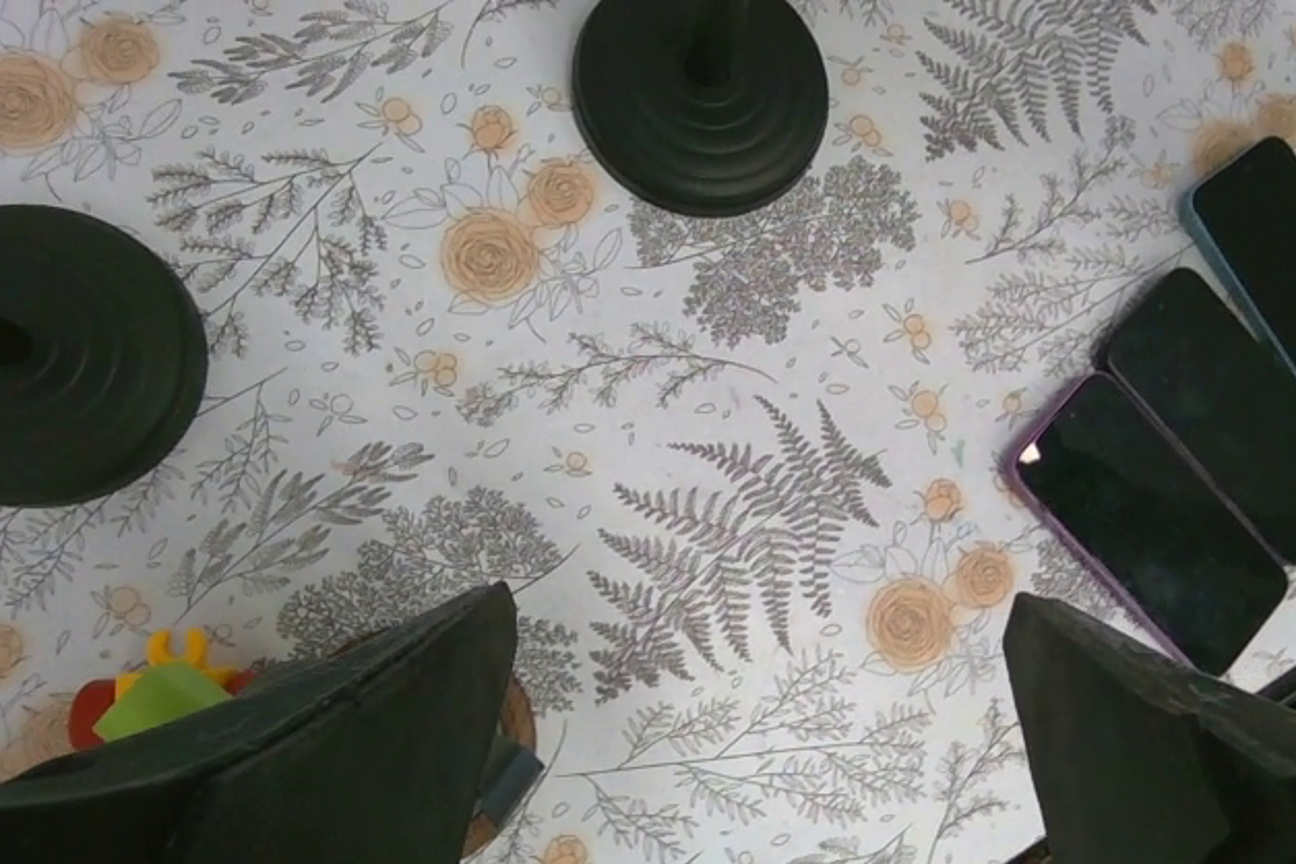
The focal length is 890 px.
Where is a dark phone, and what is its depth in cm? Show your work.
Position in the image: (1142, 517)
Edges: (1051, 418), (1251, 636)
Size in the image = √((1251 − 1051)² + (636 − 418)²) = 296 px
Actual size ≈ 14.3 cm
Depth = focal length × actual size / size in the image = 890 × 14.3 / 296 = 43.0 cm
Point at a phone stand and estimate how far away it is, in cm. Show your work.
Position in the image: (46, 319)
Edges: (48, 207), (48, 505)
Size in the image = 505 − 207 = 298 px
Actual size ≈ 11.1 cm
Depth = focal length × actual size / size in the image = 890 × 11.1 / 298 = 33.2 cm
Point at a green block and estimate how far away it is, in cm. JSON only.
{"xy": [172, 691], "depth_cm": 28.2}
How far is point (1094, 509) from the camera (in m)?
0.405
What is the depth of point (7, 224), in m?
0.322
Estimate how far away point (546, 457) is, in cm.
36.7
